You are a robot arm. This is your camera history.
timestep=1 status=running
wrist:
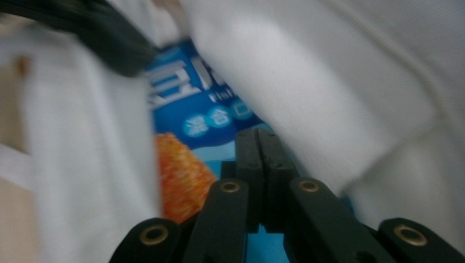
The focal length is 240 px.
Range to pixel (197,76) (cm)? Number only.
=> 18.1
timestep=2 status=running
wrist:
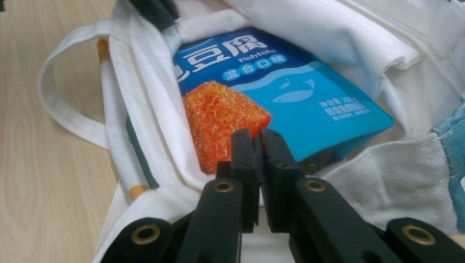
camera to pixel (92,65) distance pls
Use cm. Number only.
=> 32.1
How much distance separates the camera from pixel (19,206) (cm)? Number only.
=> 21.4
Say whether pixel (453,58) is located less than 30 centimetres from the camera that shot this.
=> Yes
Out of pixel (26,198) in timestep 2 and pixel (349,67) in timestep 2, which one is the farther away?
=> pixel (26,198) in timestep 2
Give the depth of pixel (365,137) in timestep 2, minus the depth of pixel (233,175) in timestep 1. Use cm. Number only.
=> 7.2
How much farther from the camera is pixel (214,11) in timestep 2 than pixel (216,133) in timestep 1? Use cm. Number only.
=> 11.6
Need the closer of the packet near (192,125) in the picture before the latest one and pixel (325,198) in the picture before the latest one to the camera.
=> pixel (325,198) in the picture before the latest one
